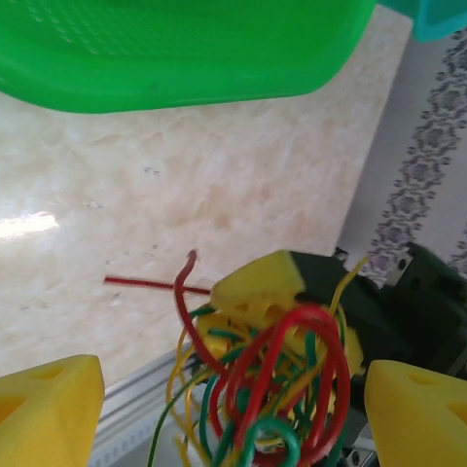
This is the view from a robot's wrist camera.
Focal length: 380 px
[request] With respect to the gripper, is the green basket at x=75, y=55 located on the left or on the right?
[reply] left
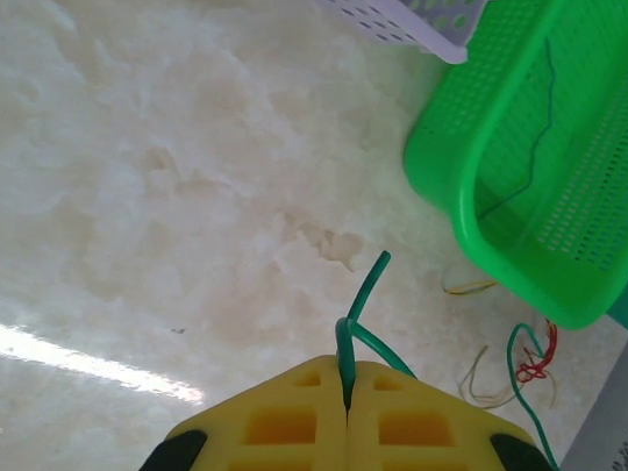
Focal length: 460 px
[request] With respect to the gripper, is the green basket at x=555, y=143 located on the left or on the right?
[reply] right
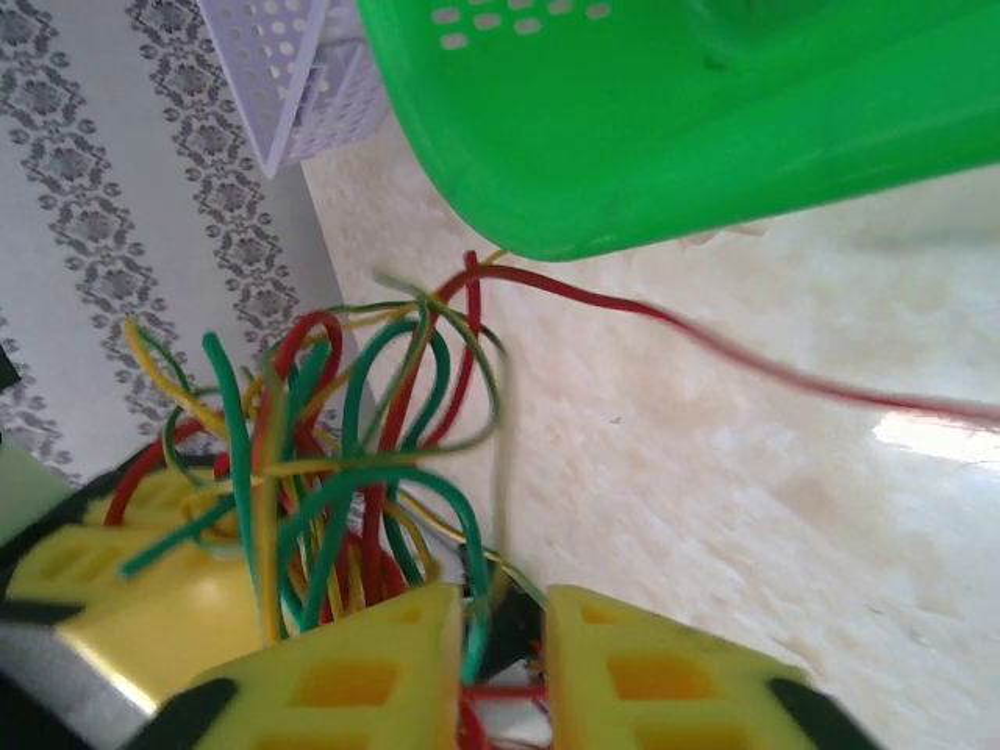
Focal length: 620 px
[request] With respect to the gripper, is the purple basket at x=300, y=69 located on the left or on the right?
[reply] left
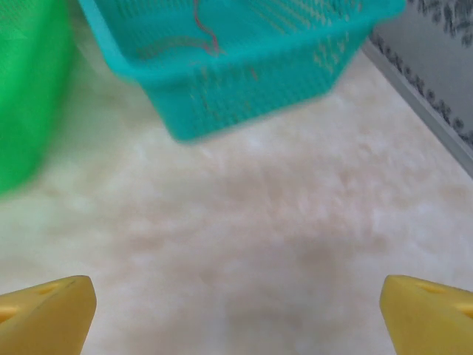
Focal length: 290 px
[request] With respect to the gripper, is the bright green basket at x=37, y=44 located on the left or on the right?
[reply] left
